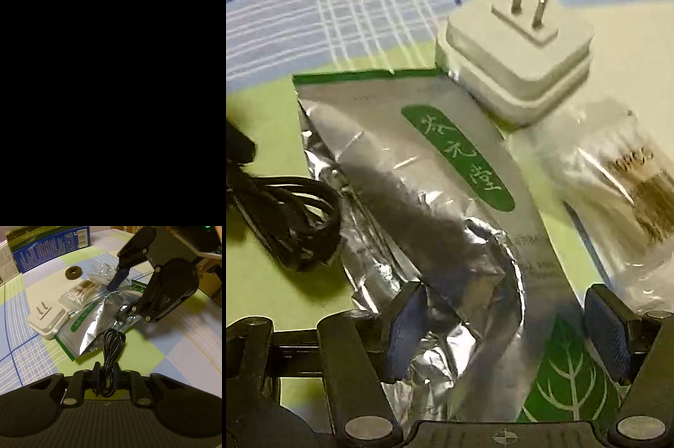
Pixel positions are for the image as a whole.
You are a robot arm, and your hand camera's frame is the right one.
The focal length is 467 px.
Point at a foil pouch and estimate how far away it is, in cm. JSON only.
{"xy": [456, 225], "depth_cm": 13.6}
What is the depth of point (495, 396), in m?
0.117
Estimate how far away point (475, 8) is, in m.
0.199
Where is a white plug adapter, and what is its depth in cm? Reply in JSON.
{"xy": [518, 64], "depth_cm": 19.1}
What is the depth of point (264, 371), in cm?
6.7
